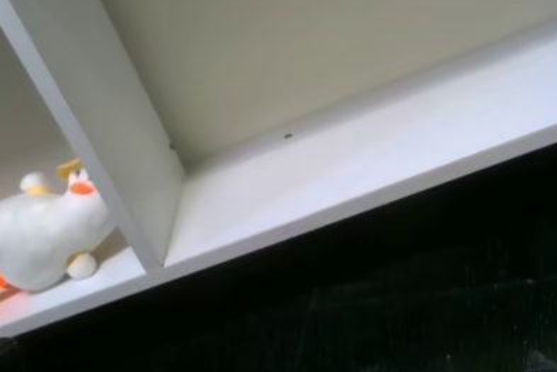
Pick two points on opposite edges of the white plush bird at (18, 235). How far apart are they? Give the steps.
Real size ≈ 7.4 cm
Edges: (6, 199), (38, 290)
Size in pixels = √((38 − 6)² + (290 − 199)²) = 96 px
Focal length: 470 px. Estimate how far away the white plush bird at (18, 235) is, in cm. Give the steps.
Distance = focal length × real size ÷ size in pixels = 470 × 7.4 ÷ 96 = 36.2 cm
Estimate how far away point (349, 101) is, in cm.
47.8
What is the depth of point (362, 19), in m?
0.451
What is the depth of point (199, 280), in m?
0.457
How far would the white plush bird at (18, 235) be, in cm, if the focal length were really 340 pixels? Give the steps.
Distance = focal length × real size ÷ size in pixels = 340 × 7.4 ÷ 96 = 26.2 cm
